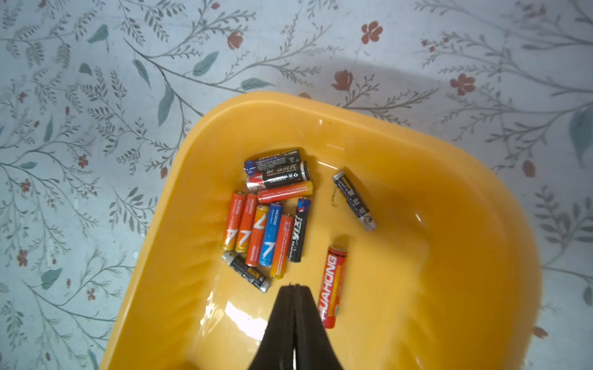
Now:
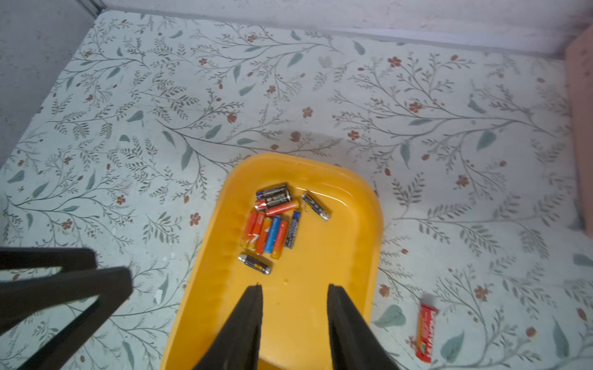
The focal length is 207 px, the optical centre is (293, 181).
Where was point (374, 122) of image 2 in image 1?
[516, 58]
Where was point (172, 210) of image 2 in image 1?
[145, 186]
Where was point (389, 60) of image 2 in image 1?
out of view
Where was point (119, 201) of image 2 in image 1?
[81, 163]
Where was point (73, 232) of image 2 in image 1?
[32, 196]
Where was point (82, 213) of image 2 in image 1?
[40, 173]
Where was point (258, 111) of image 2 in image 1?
[279, 28]
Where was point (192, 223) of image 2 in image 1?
hidden
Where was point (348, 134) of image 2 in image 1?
[452, 82]
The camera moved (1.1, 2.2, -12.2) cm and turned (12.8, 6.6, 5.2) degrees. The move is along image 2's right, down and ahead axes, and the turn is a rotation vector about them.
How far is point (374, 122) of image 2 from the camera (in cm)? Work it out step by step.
Same point in image 1: (516, 58)
Lens distortion: small, but non-square pixels can throw off triangulation
Depth by eye ≈ 29.0 cm
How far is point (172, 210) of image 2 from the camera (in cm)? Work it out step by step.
Same point in image 1: (145, 186)
Lens distortion: small
Corrected for the turn = (145, 186) rotated by (-12.8, -6.6, -5.2) degrees = (102, 253)
Shift in x = 102 - 172 = -70 px
Pixels from centre = 102 - 293 = -191 px
Depth = (focal length · move right - pixels from centre · move ahead) / shift = (207 · 1.1 - (-191) · (-12.2)) / (-70) = (227.7 - 2330.2) / (-70) = -2102.5 / (-70) = 30.0 cm
